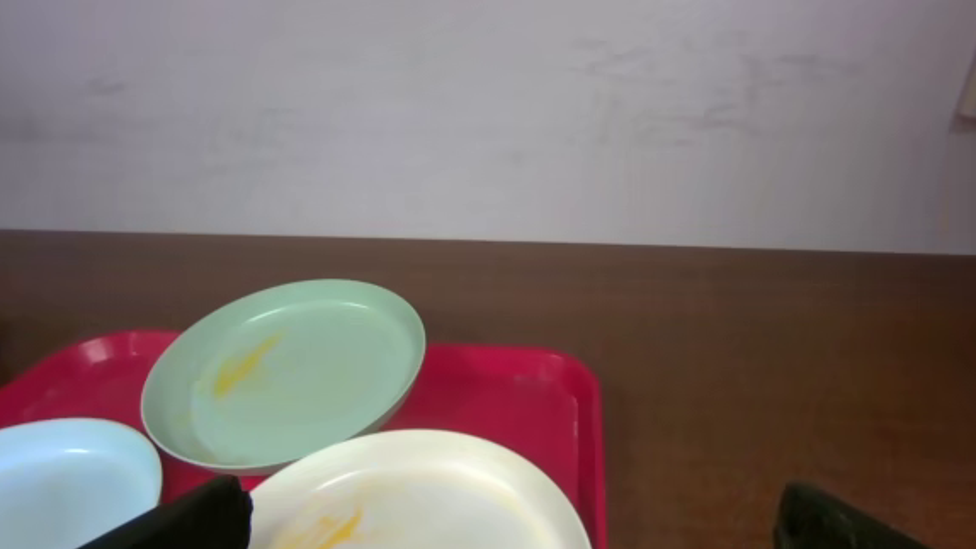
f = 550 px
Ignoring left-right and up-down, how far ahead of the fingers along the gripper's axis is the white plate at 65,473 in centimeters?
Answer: To be level with the white plate at 65,473, the gripper must still advance 18 cm.
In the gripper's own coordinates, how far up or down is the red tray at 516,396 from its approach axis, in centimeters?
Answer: In gripper coordinates, the vertical correction needed to align with the red tray at 516,396 is 15 cm down.
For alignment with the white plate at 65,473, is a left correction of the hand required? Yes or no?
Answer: Yes
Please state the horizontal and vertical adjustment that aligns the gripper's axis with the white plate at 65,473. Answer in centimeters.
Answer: In the gripper's own frame, pointing the fingers straight at the white plate at 65,473 calls for a shift of 27 cm to the left and 16 cm down.
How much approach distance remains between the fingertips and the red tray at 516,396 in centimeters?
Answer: For the fingertips to be even with the red tray, the arm must advance 26 cm.
